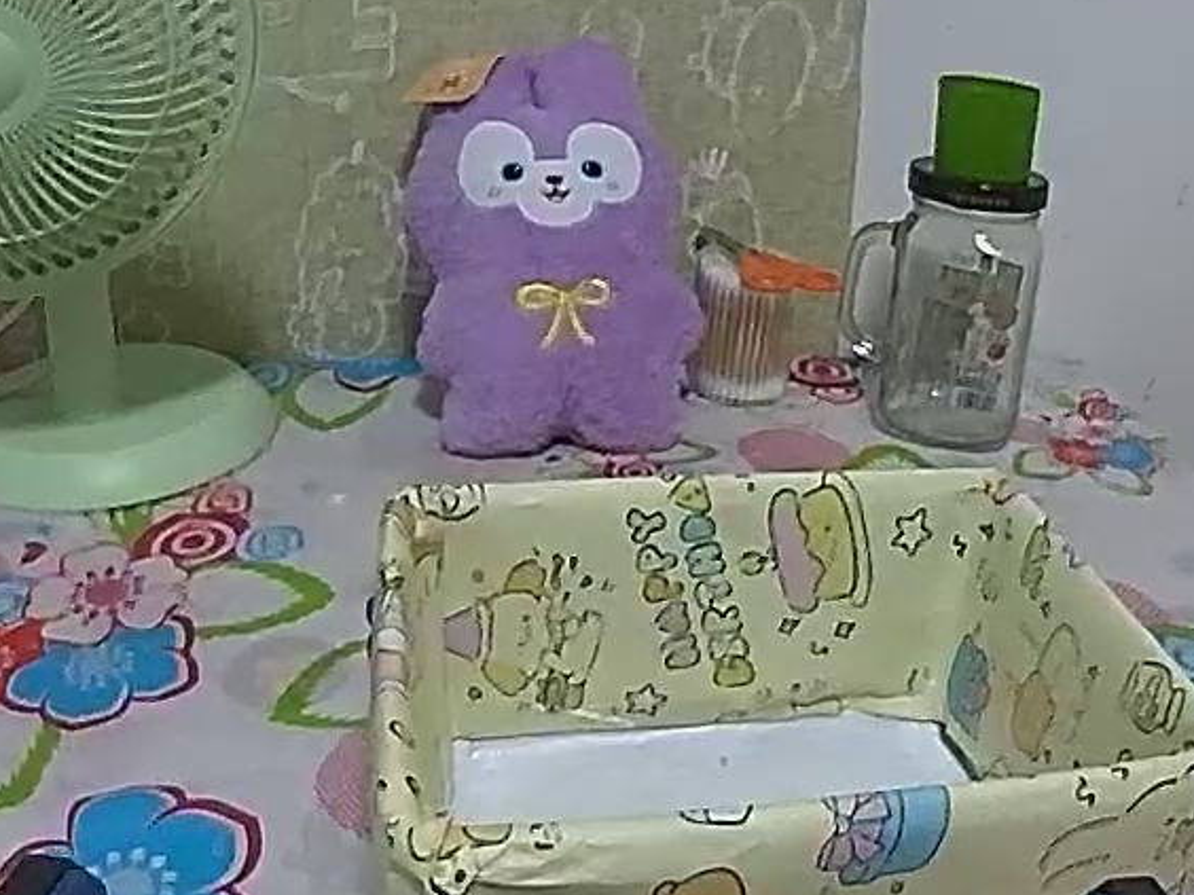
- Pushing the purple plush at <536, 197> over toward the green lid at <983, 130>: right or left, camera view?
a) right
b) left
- a) right
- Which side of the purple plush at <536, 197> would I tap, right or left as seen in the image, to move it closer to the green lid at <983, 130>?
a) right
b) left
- b) left
